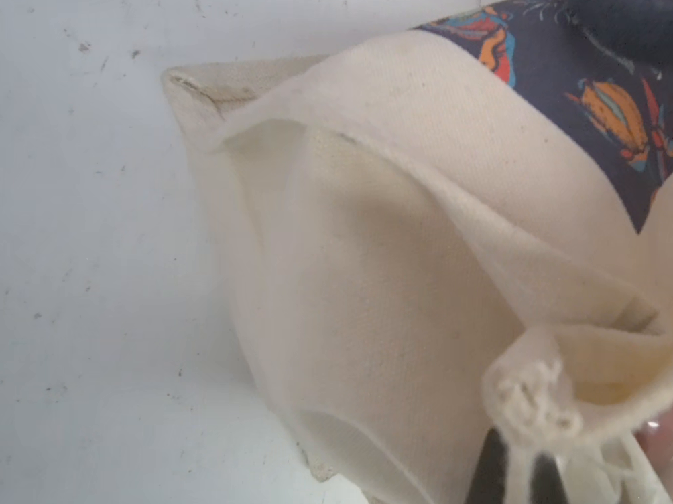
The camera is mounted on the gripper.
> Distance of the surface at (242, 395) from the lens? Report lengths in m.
About 0.204 m
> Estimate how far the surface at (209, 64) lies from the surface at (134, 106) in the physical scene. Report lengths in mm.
About 36 mm
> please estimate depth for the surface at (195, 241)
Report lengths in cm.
About 21.4 cm
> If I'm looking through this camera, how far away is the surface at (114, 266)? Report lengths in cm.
About 20.4 cm
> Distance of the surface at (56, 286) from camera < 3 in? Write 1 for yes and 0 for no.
0
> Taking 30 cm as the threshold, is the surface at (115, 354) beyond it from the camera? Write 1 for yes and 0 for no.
0
